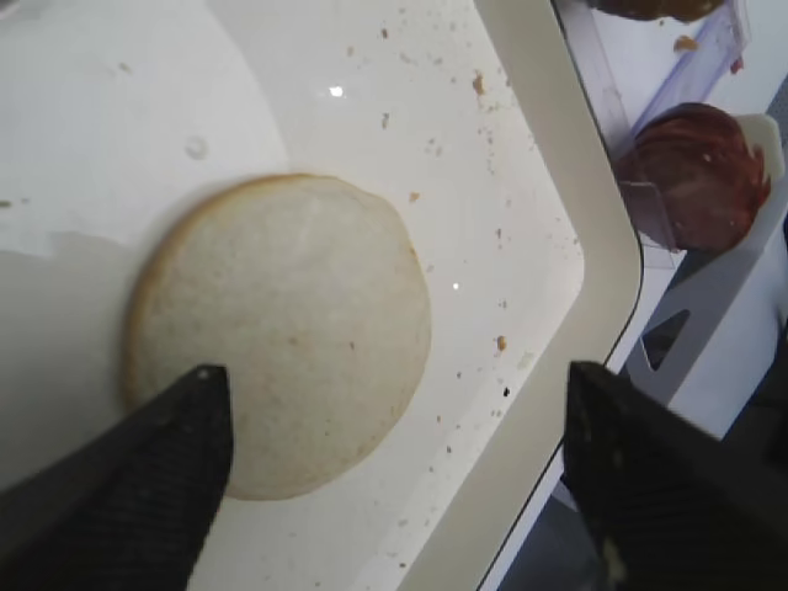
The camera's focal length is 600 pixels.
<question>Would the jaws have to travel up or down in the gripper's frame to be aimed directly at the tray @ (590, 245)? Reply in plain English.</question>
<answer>In the gripper frame, pointing straight at the tray @ (590, 245) requires the gripper to move down.</answer>
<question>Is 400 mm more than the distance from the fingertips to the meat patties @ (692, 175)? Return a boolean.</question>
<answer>true</answer>
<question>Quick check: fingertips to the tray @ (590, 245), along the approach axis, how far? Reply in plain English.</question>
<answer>In the gripper's forward direction, the gap from the tips to the tray @ (590, 245) measures 0.163 m.</answer>
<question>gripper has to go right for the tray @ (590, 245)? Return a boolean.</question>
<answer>true</answer>
